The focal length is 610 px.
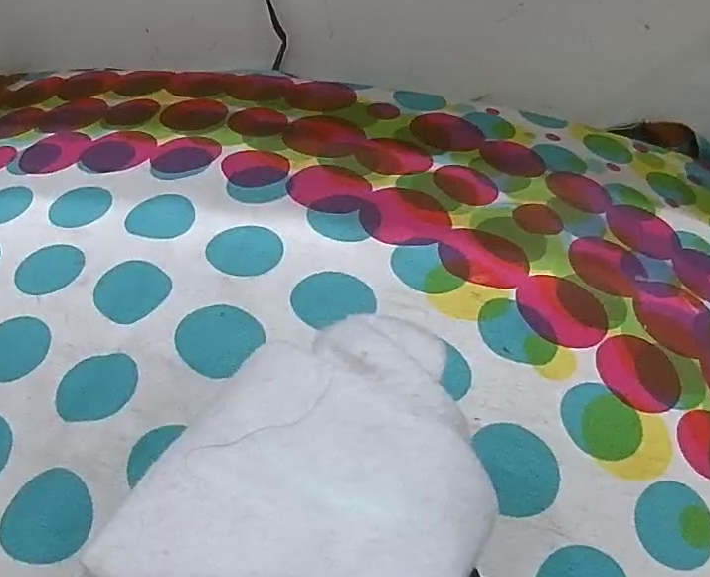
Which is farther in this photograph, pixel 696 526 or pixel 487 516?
pixel 696 526

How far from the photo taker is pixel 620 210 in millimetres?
224

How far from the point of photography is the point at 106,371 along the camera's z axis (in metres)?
0.152

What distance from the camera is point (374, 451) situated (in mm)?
87

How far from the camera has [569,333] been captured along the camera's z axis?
0.567ft

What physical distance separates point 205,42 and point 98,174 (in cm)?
10.9

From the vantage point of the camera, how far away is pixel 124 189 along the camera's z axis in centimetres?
21.3

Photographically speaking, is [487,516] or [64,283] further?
[64,283]

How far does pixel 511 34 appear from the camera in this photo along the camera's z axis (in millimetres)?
261

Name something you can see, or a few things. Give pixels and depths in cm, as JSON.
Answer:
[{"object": "folded white cloth", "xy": [302, 508], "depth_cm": 8.1}, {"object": "dotted worktop", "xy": [24, 260], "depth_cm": 18.3}]

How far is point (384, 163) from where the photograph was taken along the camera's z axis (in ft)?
0.758

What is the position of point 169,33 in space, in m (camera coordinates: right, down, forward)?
(-0.091, -0.134, 0.286)

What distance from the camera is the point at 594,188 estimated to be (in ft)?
0.766

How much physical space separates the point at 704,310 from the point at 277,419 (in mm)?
165

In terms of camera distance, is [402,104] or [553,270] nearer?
[553,270]

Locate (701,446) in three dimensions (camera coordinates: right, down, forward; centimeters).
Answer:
(9.7, 4.0, 14.6)

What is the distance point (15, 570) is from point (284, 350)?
0.081 metres

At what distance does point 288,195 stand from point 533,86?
0.468 feet
